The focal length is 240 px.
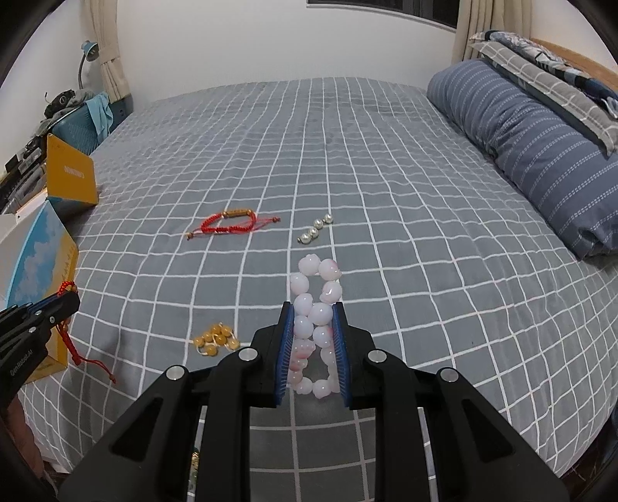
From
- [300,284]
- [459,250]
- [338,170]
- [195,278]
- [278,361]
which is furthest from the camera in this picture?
[338,170]

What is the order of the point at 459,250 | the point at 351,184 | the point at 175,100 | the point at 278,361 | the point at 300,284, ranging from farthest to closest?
the point at 175,100 → the point at 351,184 → the point at 459,250 → the point at 300,284 → the point at 278,361

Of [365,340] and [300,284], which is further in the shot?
[300,284]

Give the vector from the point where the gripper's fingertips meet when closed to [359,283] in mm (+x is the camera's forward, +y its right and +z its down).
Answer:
(104, 43, -5)

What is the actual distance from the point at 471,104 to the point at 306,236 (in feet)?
2.212

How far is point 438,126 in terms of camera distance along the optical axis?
2.098 feet

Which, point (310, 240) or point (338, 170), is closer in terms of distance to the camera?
point (310, 240)

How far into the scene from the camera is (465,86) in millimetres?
499

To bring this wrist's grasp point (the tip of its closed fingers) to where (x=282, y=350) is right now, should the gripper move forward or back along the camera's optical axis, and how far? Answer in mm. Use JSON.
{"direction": "back", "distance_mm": 50}

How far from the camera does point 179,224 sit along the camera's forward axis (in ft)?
0.980

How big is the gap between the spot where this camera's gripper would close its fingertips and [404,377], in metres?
0.072

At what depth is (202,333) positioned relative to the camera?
0.633 ft

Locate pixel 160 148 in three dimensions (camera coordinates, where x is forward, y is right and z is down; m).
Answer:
(0.534, -0.446, -0.297)

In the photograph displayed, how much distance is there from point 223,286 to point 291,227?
0.112 m

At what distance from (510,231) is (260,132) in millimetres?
584

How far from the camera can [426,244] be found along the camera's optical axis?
0.268 m

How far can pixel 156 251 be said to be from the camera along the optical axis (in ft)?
0.861

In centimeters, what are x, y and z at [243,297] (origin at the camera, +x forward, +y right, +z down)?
(21.9, -6.8, 4.4)

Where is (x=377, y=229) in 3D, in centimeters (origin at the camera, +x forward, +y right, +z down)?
(28.7, 7.6, -2.8)

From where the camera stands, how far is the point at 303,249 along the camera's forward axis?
0.870 ft

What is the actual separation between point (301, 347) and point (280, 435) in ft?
0.316

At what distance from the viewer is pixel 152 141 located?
1.920 feet

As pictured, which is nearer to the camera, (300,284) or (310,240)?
(300,284)

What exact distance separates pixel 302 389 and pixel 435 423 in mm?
77

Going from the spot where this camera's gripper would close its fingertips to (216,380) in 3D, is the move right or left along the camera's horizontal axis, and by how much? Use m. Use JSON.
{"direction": "left", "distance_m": 0.031}

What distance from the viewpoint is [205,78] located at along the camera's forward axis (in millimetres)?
804

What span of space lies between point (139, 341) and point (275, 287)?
0.521 feet
